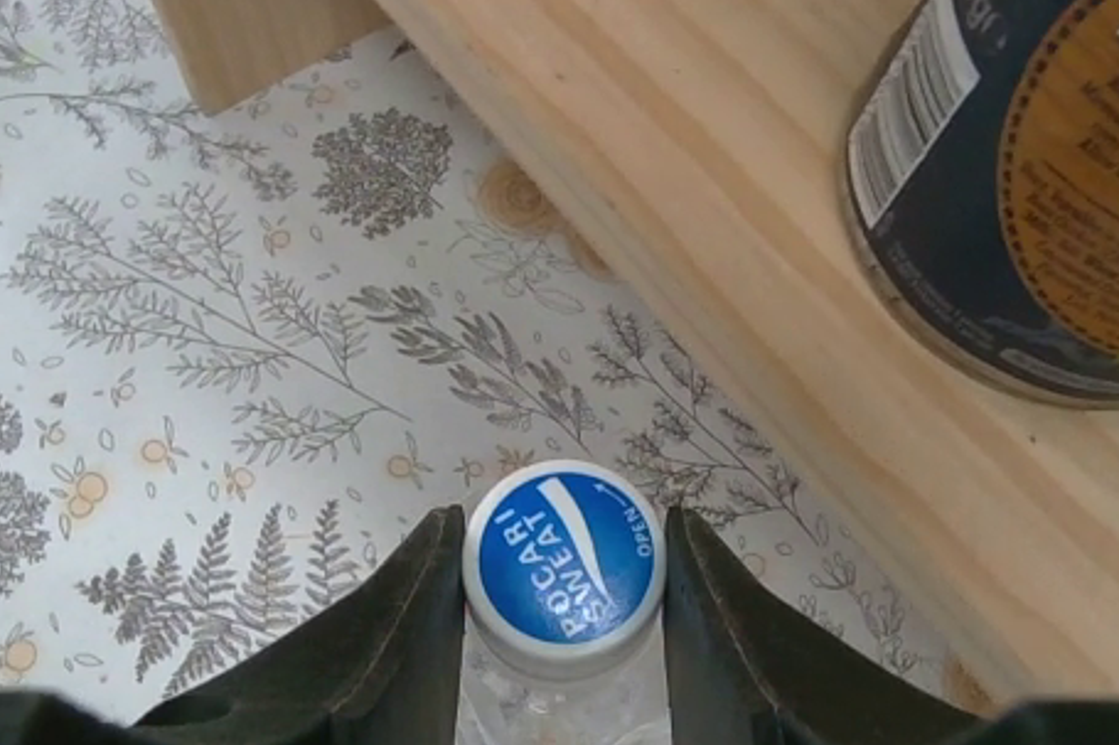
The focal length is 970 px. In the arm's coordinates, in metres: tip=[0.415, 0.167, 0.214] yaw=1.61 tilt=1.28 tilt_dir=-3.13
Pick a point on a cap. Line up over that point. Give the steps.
Cap: at (561, 566)
Going straight down, the gripper lands at: (567, 533)
Offset right in the picture ≈ -0.002 m
Offset up in the picture ≈ -0.010 m
Picture right, in the arm's axes = (cos(yaw), sin(yaw)) = (cos(1.61), sin(1.61)) = (-0.039, 0.999)
Picture up, in the arm's axes = (-sin(yaw), cos(yaw)) = (-0.999, -0.039)
Move = offset right × picture right + offset up × picture up = -0.002 × (-0.039, 0.999) + (-0.010) × (-0.999, -0.039) = (0.010, -0.002) m
Goal = tip + move = (0.415, 0.167) + (0.010, -0.002) = (0.425, 0.165) m
Distance to move = √(0.010² + (-0.002)²) = 0.010 m
Already lined up (within 0.02 m)? 0.010 < 0.02, so yes
